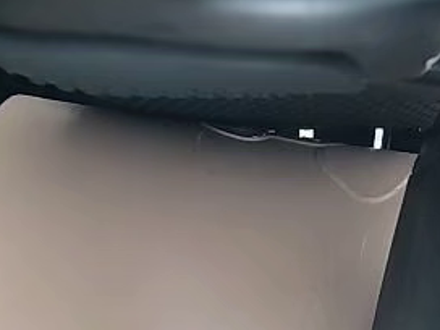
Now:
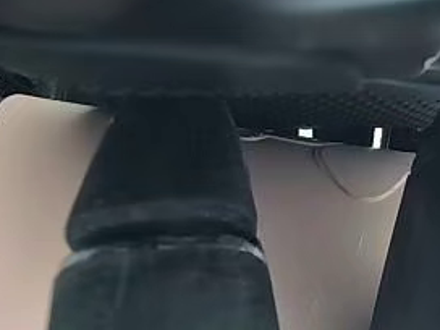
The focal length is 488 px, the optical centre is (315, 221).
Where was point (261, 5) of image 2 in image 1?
on the gripper
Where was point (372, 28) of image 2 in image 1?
on the gripper
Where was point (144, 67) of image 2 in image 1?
on the gripper
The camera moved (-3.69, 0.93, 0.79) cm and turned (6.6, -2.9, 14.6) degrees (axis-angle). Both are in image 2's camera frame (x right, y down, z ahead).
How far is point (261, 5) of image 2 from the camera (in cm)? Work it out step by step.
Match in image 1: it moves with the camera, so can't triangulate
Depth ≈ 5.2 cm
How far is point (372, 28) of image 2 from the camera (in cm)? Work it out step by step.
Match in image 1: it moves with the camera, so can't triangulate
Depth ≈ 5.5 cm
